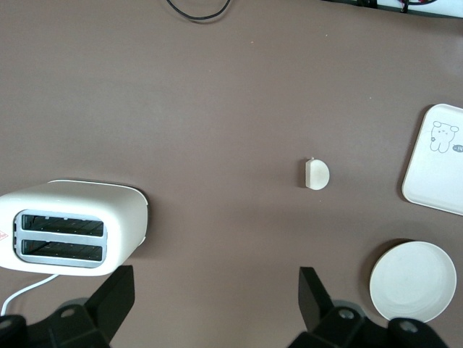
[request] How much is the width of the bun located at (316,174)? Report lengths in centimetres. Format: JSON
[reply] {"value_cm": 5.1}
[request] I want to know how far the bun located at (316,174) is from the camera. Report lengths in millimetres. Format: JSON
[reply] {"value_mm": 574}
